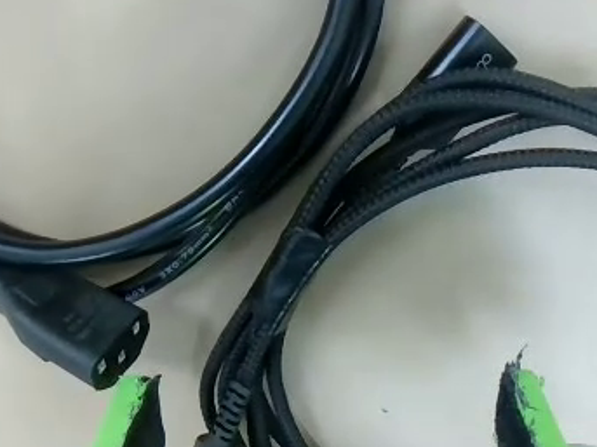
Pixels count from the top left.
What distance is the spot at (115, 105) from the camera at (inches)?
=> 6.3 inches.
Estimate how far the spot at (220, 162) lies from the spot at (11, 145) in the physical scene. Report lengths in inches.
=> 2.4 inches.
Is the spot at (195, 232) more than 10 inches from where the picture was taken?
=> No.
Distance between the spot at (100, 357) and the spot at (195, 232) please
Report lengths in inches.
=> 1.6 inches.
